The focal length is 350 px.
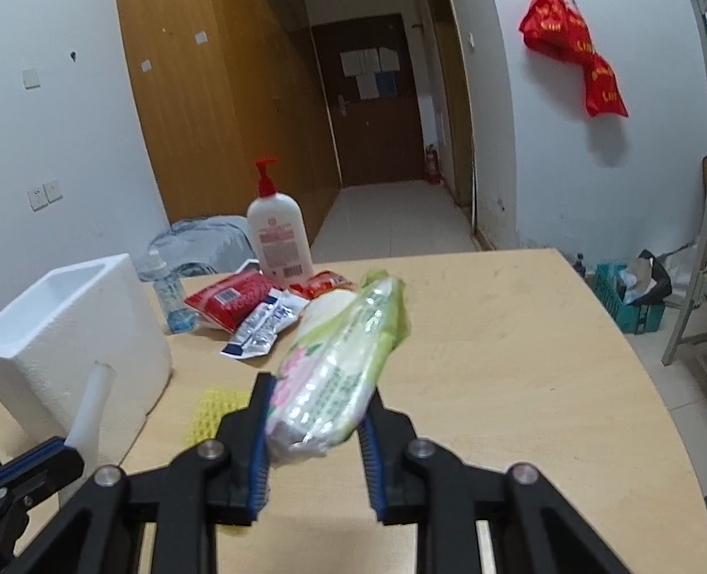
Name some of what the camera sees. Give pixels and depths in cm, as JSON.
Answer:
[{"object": "green tissue pack", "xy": [342, 362], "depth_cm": 10.3}]

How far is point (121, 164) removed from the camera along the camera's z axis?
1.395 metres

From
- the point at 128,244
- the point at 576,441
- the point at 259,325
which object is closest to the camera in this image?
the point at 576,441

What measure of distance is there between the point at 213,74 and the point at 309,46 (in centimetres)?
228.6

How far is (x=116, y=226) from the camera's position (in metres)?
1.383

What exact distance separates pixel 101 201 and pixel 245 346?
1433mm

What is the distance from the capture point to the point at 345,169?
160.06 inches

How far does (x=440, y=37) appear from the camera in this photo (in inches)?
88.32

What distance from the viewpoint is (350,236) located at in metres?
2.735

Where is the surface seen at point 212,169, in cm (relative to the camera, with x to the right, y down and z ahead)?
(-71.9, -62.0, 163.6)

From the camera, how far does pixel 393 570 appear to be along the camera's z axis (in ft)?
0.574

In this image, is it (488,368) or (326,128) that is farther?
(326,128)

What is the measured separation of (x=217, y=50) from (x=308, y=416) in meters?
1.816

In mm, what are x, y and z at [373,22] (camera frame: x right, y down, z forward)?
(323, -2986, 3114)

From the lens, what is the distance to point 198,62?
134.2 centimetres

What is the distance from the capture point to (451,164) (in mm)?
2999

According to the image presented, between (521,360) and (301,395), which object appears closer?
(301,395)

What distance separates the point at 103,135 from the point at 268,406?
5.951 feet
